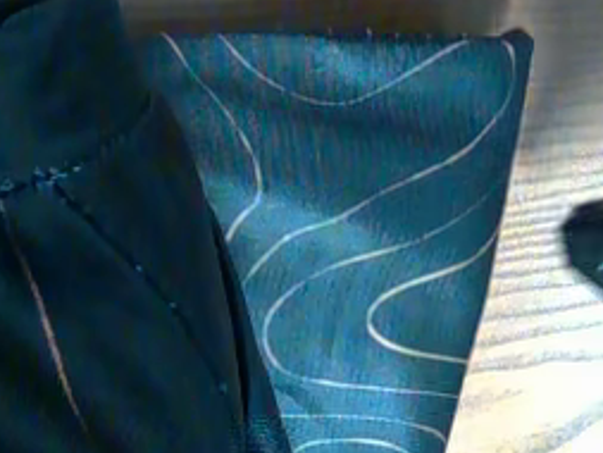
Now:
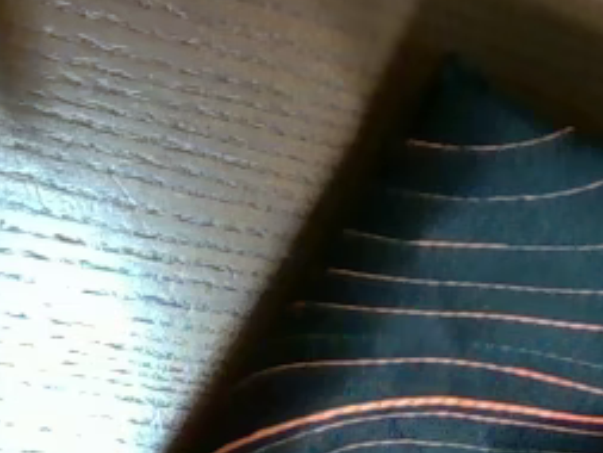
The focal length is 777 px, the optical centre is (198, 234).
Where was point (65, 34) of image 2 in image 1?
out of view
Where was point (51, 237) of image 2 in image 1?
out of view
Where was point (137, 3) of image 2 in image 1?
out of view
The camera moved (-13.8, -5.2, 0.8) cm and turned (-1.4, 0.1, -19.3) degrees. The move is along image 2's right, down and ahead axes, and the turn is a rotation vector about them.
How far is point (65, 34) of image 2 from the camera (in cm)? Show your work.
Match in image 1: out of view, so can't triangulate
Depth by eye ≈ 12.1 cm
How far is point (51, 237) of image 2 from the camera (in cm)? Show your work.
Match in image 1: out of view, so can't triangulate
Depth by eye ≈ 13.8 cm
